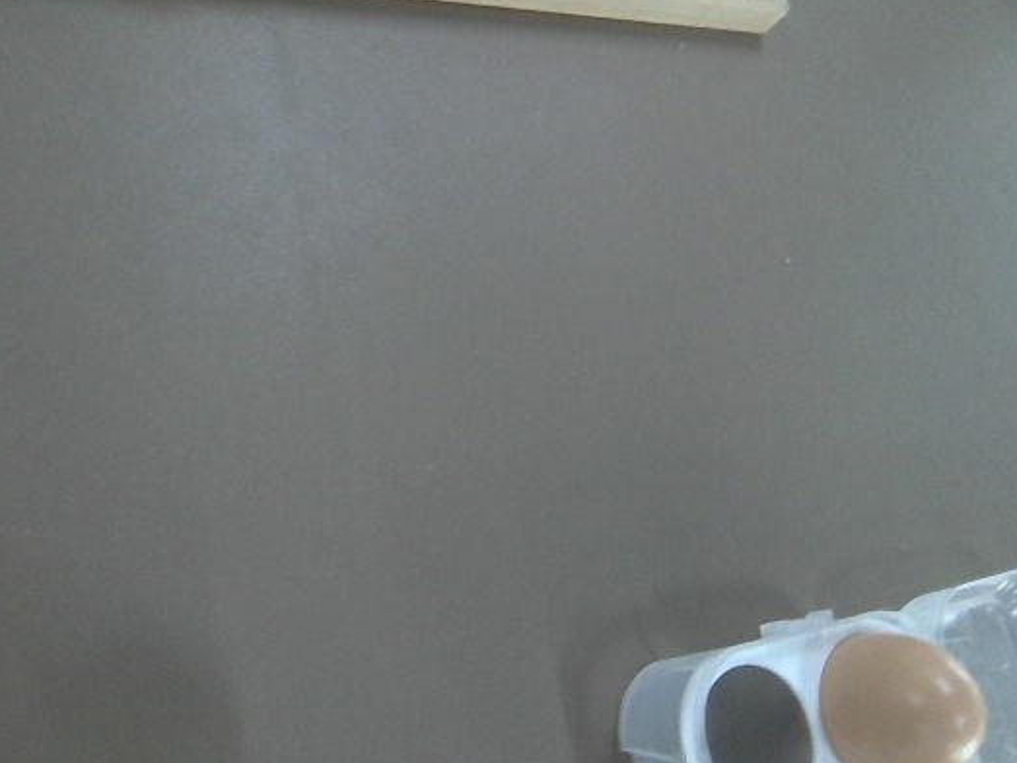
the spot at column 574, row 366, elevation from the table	0.0 cm.
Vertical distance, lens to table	23.5 cm.
